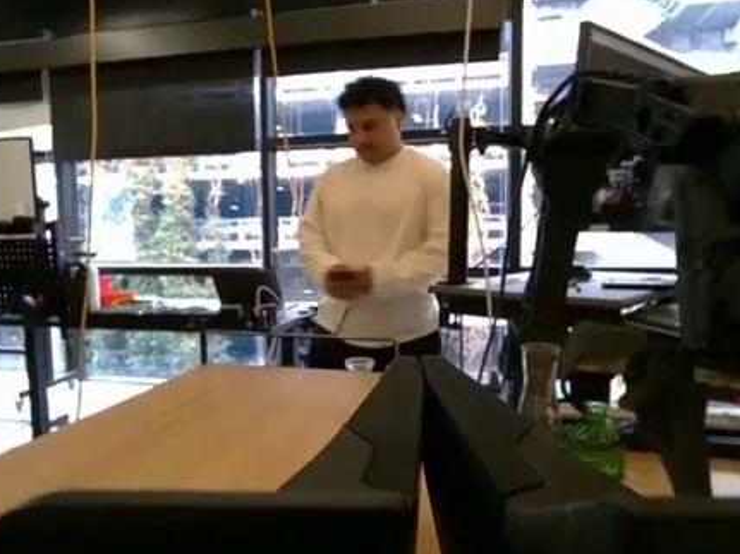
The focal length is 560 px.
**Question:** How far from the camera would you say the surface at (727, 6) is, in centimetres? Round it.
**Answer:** 283 centimetres

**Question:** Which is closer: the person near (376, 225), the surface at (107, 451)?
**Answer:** the surface at (107, 451)

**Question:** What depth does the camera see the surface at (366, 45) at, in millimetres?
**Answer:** 3141 millimetres

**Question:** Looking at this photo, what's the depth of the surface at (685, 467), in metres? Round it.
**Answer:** 0.28 metres

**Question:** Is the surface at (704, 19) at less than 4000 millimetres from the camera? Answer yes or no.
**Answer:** yes

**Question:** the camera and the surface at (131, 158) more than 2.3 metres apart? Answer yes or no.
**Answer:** yes

